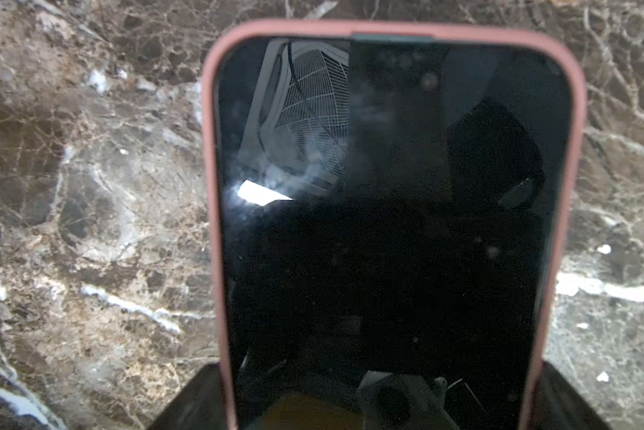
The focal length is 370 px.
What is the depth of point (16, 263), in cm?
16.2
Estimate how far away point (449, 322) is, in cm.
8.9
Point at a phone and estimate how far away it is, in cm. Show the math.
Pixel: (408, 308)
Endpoints: (213, 264), (557, 264)
Apparent size = 557 - 213 = 344 px
Real size: about 8.2 cm
Depth = focal length * real size / apparent size = 370 * 8.2 / 344 = 8.8 cm
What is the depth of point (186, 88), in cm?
14.7
